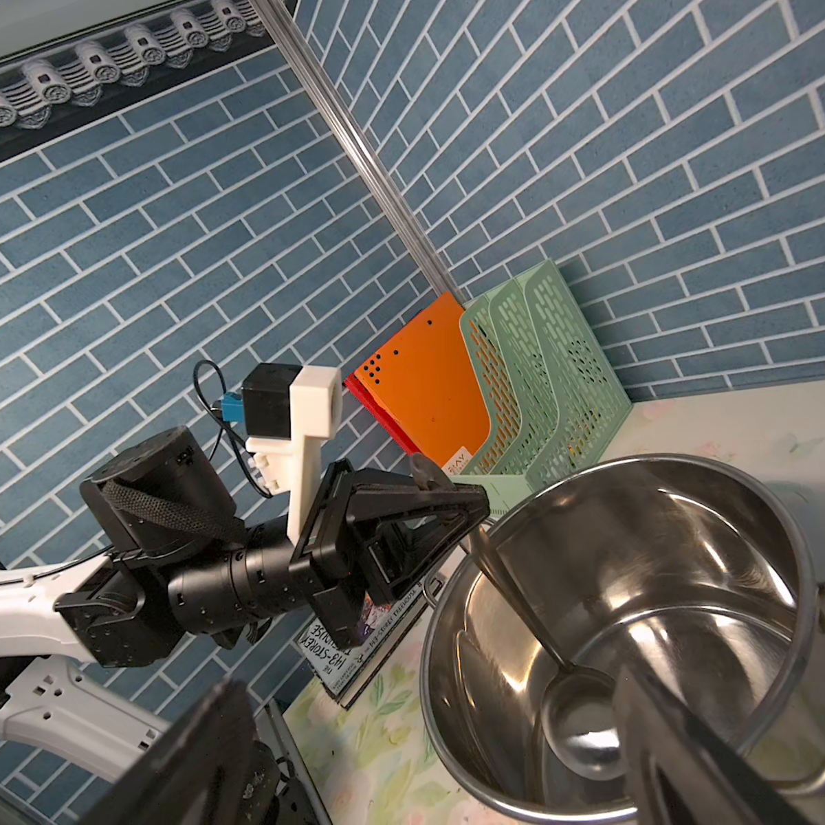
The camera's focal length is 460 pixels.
**Question:** I need to line up with the pot at (681, 543). How far sideways?
**Answer:** 8.8 inches to the right

**Question:** How far ahead of the fingertips is the pot at (681, 543), measured along the gripper's pointing direction?
**Answer:** 10.1 inches

